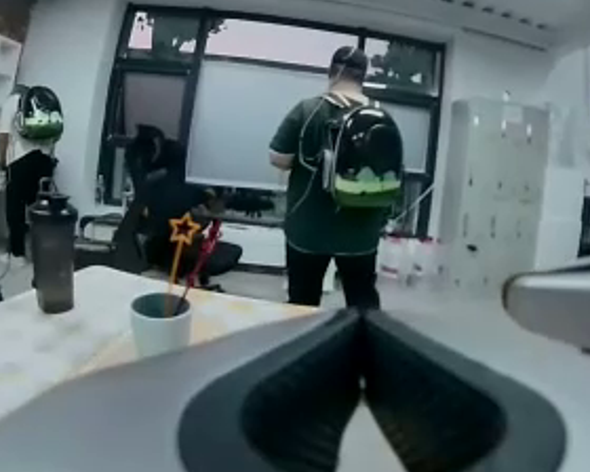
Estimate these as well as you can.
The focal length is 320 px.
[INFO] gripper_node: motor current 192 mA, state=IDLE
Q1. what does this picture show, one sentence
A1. A gripper's view of a room where someone with a backpack stands facing a window, with a table and lockers nearby.

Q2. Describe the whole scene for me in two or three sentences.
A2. A room with a light-topped table at the left, holding a dark bottle-like container and a pale cup with an orange star-topped stick and a red item in it. Behind it, a person in a dark green top stands facing away, wearing a shiny black and green backpack, in front of a large dark-framed window. There are pale lockers on the right, and the dark jaws of a gripper fill the bottom of the view.

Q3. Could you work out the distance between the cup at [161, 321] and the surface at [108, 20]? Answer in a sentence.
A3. The distance is about 3.6 metres.

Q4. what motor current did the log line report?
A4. 192 mA

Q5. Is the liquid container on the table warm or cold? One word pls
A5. Unknown

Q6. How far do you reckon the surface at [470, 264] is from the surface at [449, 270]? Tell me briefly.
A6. 0.2 metres or so.

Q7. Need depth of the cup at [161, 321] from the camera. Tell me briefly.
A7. Approximately 0.4 metres.

